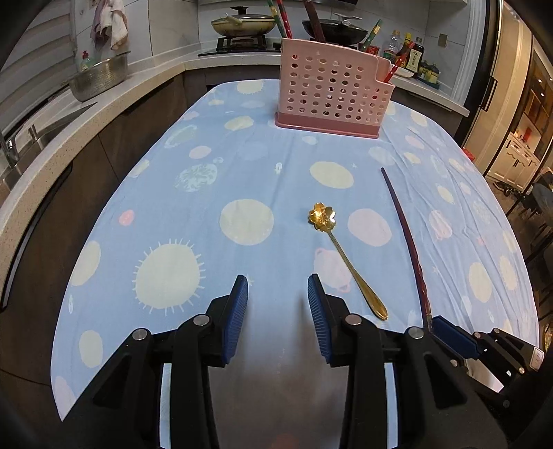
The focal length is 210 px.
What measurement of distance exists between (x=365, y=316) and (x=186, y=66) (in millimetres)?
912

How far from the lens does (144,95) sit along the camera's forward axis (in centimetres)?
42.7

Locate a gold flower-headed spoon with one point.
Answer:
(340, 251)

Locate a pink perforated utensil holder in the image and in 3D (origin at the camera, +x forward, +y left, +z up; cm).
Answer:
[333, 92], at (26.1, -8.3, 19.4)

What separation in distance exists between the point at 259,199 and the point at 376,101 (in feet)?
0.832

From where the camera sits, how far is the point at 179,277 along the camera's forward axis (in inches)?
6.14

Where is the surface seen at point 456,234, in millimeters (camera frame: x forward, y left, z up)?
(202, -230, -13)

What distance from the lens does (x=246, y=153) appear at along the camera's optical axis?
0.260 m

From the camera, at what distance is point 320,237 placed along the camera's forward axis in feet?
0.618

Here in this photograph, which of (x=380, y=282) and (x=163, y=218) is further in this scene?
(x=163, y=218)

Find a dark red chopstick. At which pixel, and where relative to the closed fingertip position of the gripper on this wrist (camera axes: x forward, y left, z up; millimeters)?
[408, 241], offset (60, -137, 16)

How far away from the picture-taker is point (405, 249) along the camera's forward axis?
184 mm

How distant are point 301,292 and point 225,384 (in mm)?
89

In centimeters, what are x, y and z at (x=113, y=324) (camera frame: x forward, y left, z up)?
(12.1, 13.4, -8.2)

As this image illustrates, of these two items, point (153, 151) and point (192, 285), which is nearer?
point (192, 285)

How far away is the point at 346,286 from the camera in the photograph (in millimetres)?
160

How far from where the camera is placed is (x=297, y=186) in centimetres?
22.6

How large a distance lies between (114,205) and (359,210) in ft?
0.913

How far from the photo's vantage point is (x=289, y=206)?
8.19 inches

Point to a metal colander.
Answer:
(98,76)

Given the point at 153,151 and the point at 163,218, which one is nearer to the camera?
the point at 163,218
